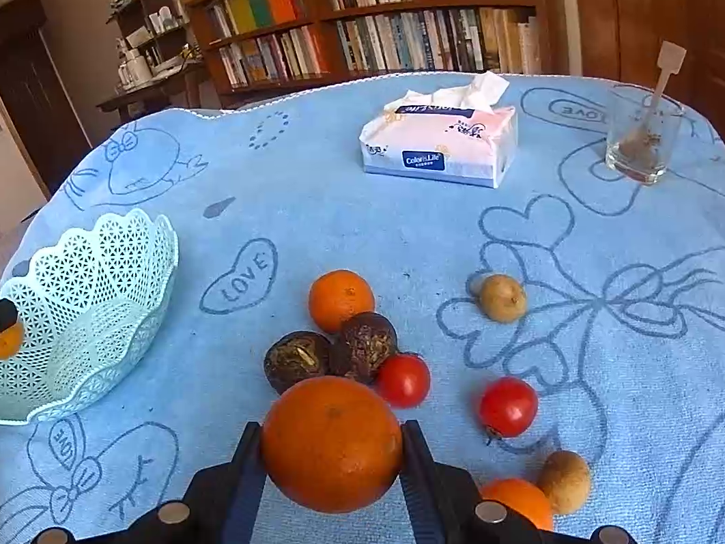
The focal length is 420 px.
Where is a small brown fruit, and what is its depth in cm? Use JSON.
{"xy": [565, 474], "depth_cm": 14.6}
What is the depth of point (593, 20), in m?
0.826
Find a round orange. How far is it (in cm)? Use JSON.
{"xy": [330, 440], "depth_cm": 10.3}
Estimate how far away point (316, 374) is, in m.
0.221
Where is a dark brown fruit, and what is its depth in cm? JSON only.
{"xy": [364, 345], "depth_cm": 20.8}
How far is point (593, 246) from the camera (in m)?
0.248
